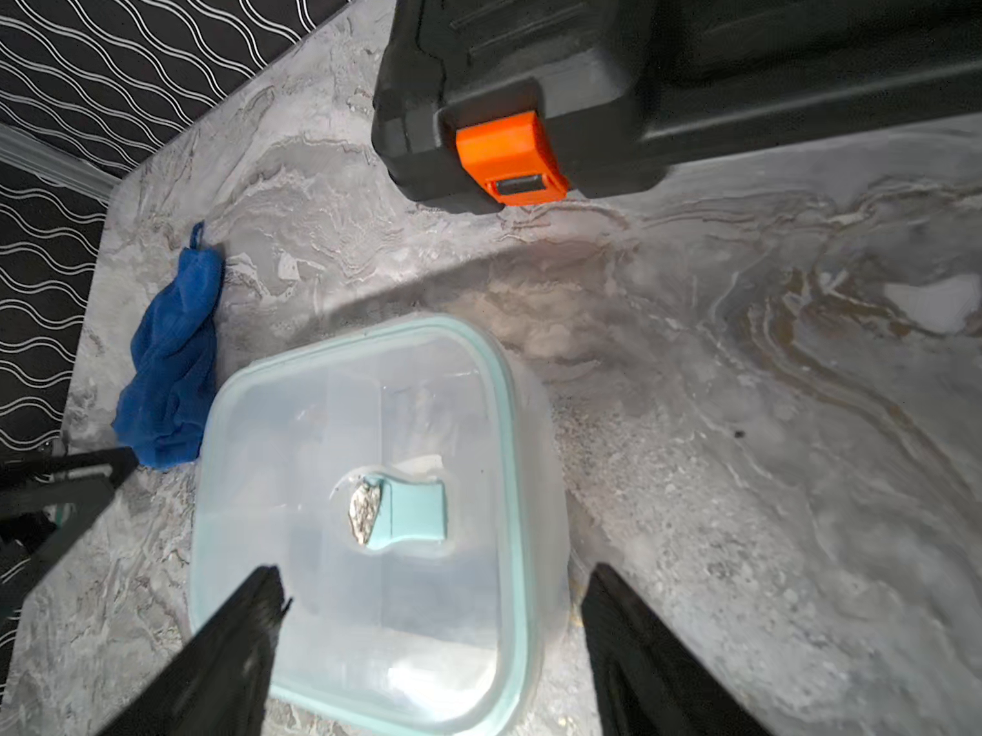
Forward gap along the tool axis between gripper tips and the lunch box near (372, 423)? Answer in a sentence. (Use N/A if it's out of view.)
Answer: The forward distance from the fingertips along the approach axis to the lunch box near (372, 423) is 9.0 cm.
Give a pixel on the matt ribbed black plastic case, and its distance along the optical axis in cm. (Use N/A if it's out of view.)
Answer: (706, 66), 16.4 cm
